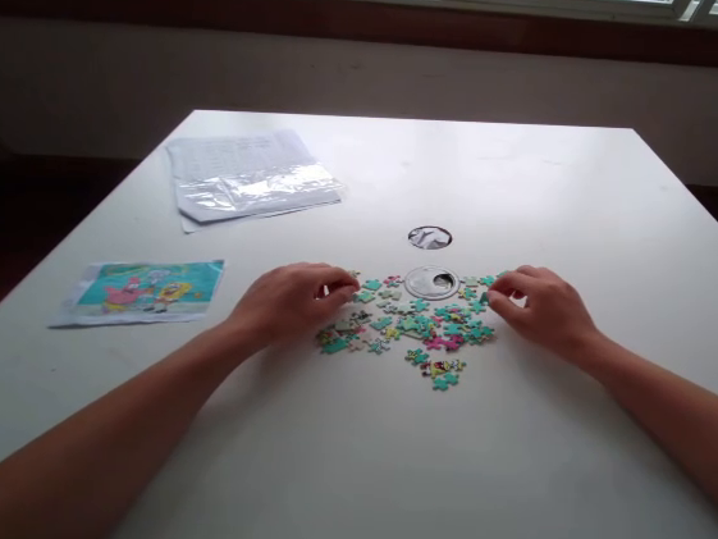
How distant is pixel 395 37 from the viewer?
1262mm

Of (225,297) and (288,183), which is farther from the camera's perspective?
(288,183)

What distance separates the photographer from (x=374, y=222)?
1.893 feet

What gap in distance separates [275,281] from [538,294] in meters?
0.250

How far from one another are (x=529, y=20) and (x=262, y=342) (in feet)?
4.735

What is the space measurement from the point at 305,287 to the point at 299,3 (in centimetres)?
134.9

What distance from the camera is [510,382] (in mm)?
371

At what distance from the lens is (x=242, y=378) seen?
415 millimetres

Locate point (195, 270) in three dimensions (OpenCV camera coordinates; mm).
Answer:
(-190, 1, 541)

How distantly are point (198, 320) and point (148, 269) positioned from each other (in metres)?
0.123

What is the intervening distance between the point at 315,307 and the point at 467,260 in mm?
212

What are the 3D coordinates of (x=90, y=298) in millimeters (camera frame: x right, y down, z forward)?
(-288, 43, 521)

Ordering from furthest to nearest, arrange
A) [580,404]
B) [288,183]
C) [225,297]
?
[288,183] > [225,297] > [580,404]

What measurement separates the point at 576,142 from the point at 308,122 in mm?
537

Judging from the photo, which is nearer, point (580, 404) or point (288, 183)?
point (580, 404)

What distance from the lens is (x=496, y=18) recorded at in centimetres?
113.5

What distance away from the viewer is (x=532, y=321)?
35.2 centimetres

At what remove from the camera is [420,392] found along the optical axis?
1.248ft

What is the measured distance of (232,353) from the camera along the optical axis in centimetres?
36.3

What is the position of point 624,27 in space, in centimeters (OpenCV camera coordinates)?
(81.0, -99.1, 106.8)

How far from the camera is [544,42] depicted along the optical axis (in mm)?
1169

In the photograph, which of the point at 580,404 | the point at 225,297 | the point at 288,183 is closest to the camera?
the point at 580,404
